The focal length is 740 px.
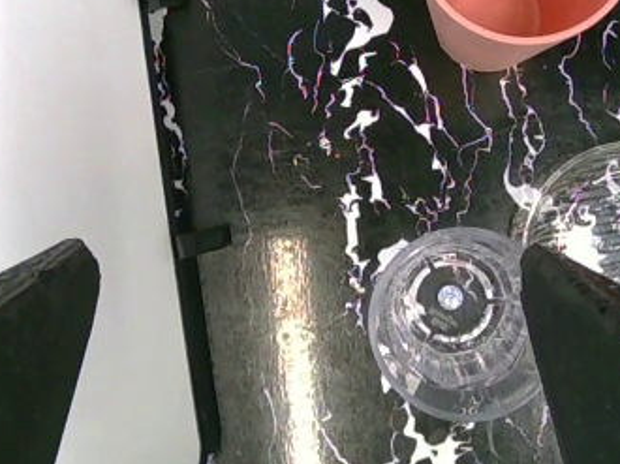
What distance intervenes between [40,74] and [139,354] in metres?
0.148

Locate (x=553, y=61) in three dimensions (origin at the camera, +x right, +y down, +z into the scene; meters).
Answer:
(0.136, -0.095, 0.399)

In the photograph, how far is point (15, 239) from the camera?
1.098 feet

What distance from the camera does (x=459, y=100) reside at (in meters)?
0.406

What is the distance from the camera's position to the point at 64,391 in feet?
0.439

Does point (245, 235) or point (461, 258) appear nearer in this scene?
point (461, 258)

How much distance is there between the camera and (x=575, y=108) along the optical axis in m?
0.398

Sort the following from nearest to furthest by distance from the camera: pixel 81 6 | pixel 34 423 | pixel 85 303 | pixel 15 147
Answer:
pixel 34 423, pixel 85 303, pixel 15 147, pixel 81 6

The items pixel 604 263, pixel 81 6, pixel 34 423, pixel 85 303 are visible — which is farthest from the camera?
pixel 604 263

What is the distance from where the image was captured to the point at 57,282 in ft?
0.413

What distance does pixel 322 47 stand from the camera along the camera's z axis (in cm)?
41.4

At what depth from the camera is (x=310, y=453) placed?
42.2cm

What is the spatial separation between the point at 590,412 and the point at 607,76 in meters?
0.326

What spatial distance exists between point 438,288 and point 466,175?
64mm

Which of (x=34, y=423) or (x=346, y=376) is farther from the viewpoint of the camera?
(x=346, y=376)

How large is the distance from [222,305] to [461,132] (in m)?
0.167

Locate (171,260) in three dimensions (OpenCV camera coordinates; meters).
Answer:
(-0.075, 0.014, 0.401)

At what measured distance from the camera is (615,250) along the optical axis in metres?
0.397

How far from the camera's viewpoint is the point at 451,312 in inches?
15.95

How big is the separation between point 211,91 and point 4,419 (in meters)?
0.334

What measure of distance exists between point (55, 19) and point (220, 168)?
12.1 cm

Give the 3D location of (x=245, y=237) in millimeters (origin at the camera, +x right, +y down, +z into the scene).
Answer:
(-37, 2, 423)

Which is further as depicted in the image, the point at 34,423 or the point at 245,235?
the point at 245,235
